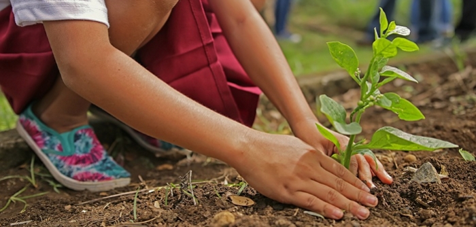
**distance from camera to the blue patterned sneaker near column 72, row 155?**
1.22 m

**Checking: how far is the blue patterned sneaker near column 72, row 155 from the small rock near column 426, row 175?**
0.51 m

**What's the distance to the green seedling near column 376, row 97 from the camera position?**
0.93 m

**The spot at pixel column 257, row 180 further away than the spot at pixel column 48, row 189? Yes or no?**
no

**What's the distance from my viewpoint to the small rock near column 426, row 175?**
1.01 m

